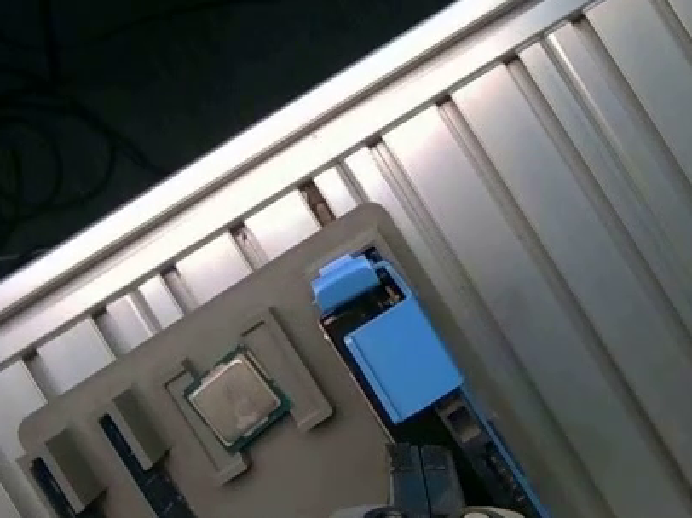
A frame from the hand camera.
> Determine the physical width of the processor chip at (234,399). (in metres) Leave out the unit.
0.034
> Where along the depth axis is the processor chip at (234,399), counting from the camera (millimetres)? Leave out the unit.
310
